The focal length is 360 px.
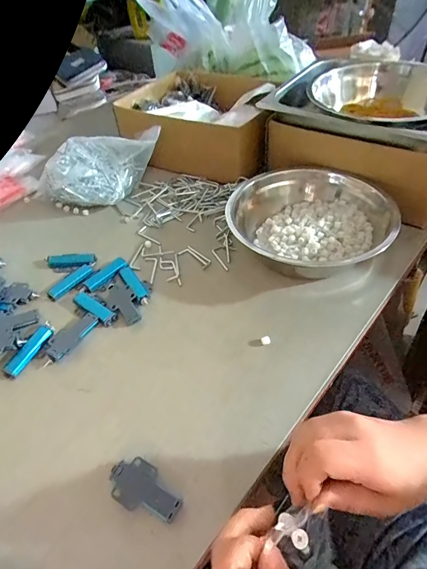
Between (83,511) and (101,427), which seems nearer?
(83,511)

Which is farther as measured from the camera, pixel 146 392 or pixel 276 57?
pixel 276 57

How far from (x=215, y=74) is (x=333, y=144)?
0.47 meters

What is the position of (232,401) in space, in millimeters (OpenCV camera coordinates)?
(22, 138, 417)

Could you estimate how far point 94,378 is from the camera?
0.45 m

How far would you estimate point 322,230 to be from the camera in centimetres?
56.6

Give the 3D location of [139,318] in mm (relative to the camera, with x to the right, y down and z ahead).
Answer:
(-105, 48, 502)

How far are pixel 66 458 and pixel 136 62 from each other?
168.6cm

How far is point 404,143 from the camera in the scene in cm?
52.5

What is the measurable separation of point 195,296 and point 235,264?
0.09 m

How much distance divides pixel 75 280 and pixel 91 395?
0.686ft

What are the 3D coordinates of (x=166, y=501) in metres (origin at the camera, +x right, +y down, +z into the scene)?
(-0.045, 0.206, 0.338)

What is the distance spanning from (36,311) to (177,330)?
0.22 metres

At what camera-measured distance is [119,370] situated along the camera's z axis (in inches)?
17.72

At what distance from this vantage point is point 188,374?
43.4 cm

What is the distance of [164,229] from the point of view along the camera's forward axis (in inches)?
25.38

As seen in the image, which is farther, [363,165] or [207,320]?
[363,165]

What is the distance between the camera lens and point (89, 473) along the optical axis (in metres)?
0.37

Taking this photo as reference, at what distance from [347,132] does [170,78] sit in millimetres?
518

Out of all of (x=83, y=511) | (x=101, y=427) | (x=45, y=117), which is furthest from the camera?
(x=45, y=117)

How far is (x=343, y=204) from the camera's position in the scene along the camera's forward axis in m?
0.60

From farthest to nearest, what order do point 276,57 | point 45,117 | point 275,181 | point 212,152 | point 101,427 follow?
point 45,117
point 276,57
point 212,152
point 275,181
point 101,427

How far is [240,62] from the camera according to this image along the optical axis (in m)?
0.91
